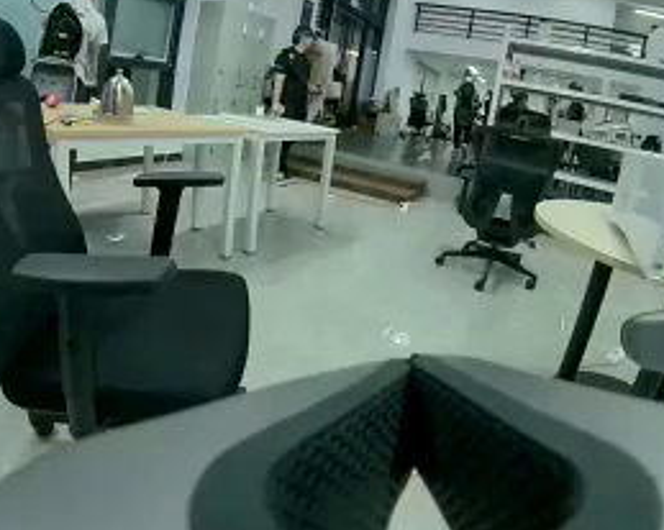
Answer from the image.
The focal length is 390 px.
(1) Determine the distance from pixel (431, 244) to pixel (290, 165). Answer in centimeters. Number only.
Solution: 210.0
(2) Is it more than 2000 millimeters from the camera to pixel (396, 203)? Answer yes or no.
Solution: yes
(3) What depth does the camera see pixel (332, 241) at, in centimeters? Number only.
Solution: 283.2
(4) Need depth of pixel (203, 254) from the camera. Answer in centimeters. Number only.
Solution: 239.2
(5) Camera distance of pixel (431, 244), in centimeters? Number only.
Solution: 299.6
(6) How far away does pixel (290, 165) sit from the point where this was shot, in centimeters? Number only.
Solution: 435.7
